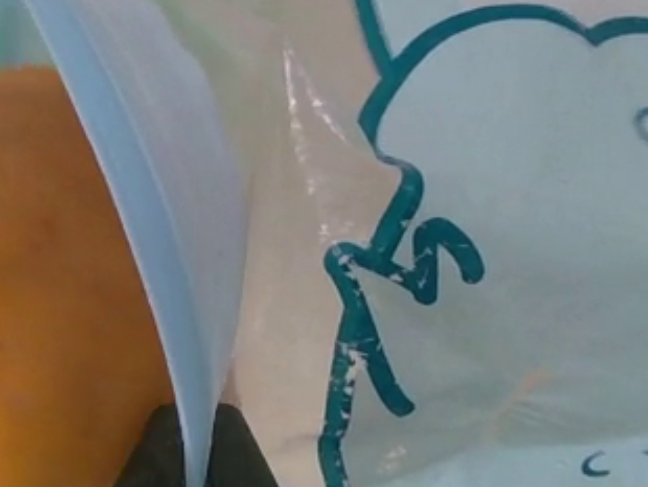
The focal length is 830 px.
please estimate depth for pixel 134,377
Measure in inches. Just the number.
3.7
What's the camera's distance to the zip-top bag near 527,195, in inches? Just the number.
11.4
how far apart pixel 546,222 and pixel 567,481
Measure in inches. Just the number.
3.3
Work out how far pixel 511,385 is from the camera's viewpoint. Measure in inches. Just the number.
11.5
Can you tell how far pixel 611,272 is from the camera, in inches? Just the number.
11.2
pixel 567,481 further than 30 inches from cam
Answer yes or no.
No.
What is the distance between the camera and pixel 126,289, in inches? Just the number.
3.8
